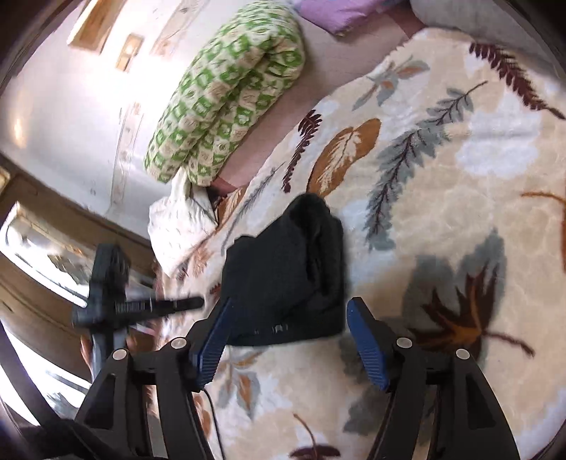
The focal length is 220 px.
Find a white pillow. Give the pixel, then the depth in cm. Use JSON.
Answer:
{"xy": [180, 226], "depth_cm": 62.1}

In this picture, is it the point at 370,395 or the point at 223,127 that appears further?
the point at 223,127

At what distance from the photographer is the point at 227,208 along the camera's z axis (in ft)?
2.01

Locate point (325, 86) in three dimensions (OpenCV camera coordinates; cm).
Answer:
(7.9, -34.0, 37.8)

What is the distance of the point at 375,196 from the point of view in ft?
0.69

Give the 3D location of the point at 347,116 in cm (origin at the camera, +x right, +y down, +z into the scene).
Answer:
(10.1, -21.8, 31.9)

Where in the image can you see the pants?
(287,272)

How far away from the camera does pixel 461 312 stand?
0.10 meters

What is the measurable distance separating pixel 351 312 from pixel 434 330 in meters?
0.07

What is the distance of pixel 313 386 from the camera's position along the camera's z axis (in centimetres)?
16.8

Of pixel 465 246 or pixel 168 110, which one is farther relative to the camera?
pixel 168 110

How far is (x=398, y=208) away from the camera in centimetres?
18.2

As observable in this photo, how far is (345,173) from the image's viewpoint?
10.34 inches

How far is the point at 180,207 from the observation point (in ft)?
2.00

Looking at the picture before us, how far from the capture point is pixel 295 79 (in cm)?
35.2

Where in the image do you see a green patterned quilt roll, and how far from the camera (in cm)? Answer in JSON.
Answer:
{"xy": [226, 92], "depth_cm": 32.7}

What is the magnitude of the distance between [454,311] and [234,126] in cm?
49.1

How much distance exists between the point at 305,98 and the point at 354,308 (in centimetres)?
46.6

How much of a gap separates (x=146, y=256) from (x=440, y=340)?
1488 millimetres

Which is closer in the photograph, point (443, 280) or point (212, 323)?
point (212, 323)
